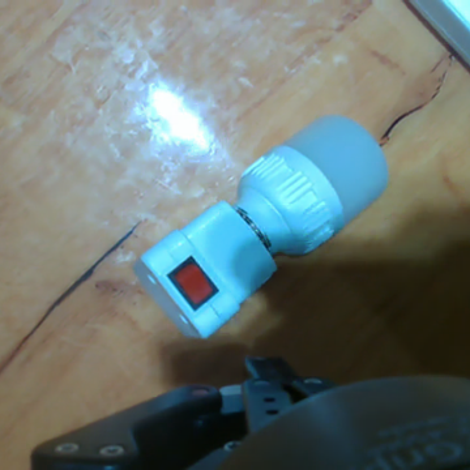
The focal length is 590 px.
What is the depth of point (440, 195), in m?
0.30
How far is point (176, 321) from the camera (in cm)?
25.1
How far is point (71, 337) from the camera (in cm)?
32.2
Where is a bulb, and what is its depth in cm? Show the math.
Position in the image: (308, 187)
Edges: (160, 307), (370, 137)
Size in the image = √((370 − 160)² + (307 − 137)²) = 270 px
Actual size ≈ 11.9 cm
Depth = focal length × actual size ÷ size in the image = 590 × 11.9 ÷ 270 = 26.0 cm
